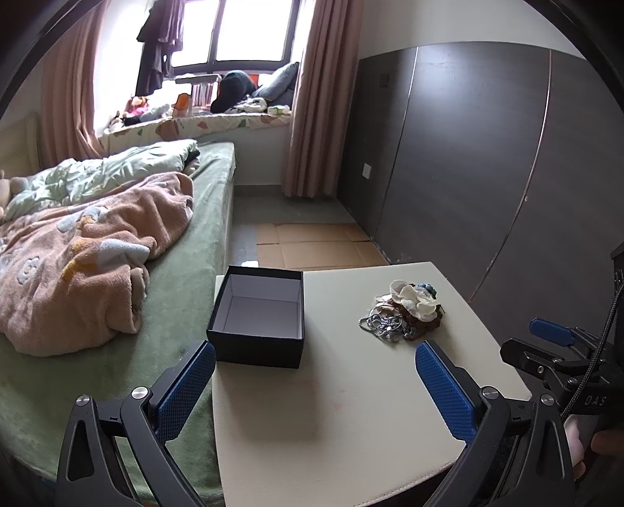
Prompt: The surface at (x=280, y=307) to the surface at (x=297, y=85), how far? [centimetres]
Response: ~154 centimetres

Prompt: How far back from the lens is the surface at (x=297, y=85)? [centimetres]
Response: ~122 centimetres

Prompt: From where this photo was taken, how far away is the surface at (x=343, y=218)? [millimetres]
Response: ~1629 millimetres

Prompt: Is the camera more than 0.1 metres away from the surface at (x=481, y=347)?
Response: yep

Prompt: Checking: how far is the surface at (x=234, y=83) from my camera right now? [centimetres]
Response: ~140 centimetres

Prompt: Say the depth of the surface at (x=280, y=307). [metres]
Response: ~0.34 metres

